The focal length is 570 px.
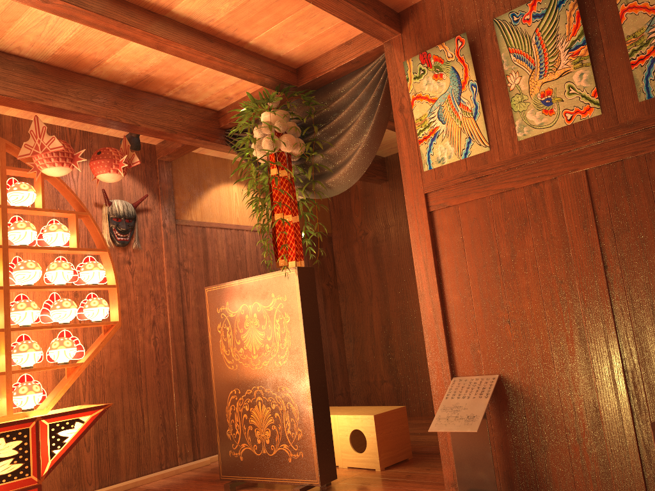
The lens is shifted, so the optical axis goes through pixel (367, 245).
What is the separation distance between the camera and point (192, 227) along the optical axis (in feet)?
15.4

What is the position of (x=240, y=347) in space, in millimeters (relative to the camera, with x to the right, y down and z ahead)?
(-772, 620, 3438)

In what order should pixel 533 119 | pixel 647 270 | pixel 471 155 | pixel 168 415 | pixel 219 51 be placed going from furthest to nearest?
pixel 168 415
pixel 219 51
pixel 471 155
pixel 533 119
pixel 647 270

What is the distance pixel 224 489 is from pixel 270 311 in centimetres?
110

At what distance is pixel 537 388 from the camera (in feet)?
8.39

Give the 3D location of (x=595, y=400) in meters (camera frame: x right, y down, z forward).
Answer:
(0.97, 0.66, 2.40)

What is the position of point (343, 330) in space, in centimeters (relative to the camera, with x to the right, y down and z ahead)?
(-25, 89, 590)

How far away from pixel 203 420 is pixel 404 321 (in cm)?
203

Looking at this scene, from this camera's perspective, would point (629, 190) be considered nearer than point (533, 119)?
Yes

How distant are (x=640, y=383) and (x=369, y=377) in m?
3.63

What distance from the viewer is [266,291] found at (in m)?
3.34

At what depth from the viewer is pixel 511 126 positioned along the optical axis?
2.66 meters

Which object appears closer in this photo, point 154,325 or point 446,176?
point 446,176

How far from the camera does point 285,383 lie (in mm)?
3219

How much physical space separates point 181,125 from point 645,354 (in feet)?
10.1

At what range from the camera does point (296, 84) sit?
140 inches

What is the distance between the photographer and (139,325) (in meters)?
4.17

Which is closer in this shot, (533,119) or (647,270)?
(647,270)

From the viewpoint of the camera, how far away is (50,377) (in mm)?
3629

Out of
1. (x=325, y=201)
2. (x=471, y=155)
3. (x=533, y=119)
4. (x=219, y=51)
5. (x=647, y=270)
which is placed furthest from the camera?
(x=325, y=201)

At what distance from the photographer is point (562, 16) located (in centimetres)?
249

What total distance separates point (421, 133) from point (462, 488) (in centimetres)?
175

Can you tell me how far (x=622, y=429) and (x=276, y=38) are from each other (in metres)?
2.64
